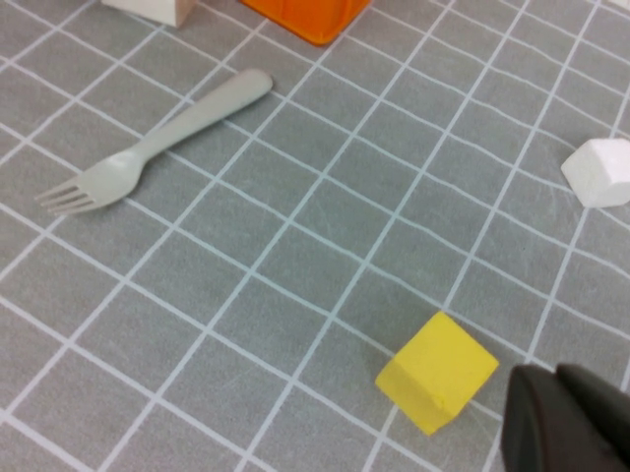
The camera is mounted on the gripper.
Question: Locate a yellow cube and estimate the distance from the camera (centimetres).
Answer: (435,372), 25 cm

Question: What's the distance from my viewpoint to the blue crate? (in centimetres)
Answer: not in the image

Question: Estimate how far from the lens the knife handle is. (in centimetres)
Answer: no knife handle in this image

